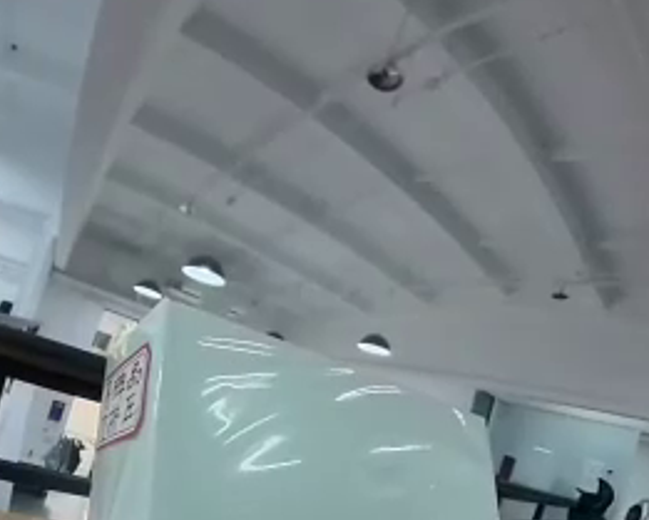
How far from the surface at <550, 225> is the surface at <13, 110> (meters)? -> About 6.34 metres, straight-line.
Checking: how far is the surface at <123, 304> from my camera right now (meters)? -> Estimated at 6.22 metres.
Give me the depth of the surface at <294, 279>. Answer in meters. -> 6.89 metres, roughly.
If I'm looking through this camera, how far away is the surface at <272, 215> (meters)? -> The surface at <272, 215> sits about 5.29 metres away.
